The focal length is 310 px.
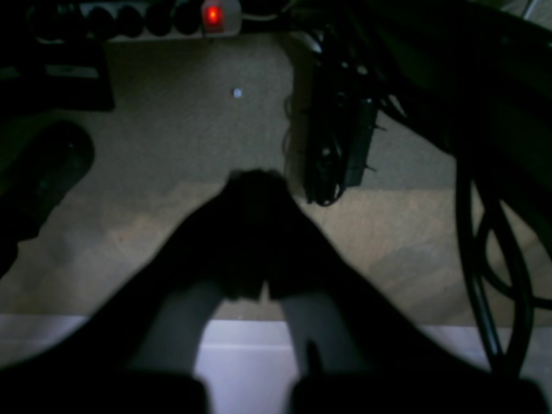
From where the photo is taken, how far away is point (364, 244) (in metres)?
0.926

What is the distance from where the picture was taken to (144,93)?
1.984 feet

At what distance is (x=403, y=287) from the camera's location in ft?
3.513

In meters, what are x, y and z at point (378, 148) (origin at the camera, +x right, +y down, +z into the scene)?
(0.229, -0.132, 0.734)

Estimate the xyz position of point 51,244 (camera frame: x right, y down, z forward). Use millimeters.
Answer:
(-658, 109, 856)

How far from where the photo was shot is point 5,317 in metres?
1.061

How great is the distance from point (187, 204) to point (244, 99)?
1.031 ft

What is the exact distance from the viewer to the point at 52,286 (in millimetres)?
972

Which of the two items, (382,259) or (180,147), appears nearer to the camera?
(180,147)

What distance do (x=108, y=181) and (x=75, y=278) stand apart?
0.437 meters

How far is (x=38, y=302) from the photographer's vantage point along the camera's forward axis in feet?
3.346

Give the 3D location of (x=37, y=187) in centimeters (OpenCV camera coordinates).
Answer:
(-55.2, -4.5, 67.4)

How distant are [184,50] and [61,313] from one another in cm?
105.1

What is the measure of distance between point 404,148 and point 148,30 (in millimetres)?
581

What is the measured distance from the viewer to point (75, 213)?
793mm

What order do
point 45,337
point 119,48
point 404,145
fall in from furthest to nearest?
point 45,337 → point 404,145 → point 119,48

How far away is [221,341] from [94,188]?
0.697 m

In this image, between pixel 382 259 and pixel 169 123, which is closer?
pixel 169 123

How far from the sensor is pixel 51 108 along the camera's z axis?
1.953ft

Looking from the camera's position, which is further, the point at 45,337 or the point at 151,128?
the point at 45,337

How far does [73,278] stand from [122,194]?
1.394ft

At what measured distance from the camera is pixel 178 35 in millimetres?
438

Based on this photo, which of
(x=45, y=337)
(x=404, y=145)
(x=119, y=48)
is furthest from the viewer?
(x=45, y=337)
